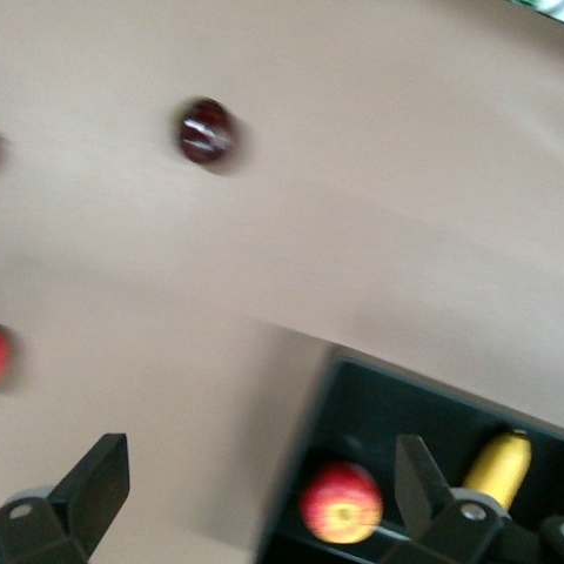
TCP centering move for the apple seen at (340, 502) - 5.7 cm right, then 16.5 cm down.
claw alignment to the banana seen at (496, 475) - 21.2 cm right, then 14.6 cm down.
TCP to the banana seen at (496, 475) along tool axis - 26.7 cm.
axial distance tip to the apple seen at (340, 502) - 25.3 cm.
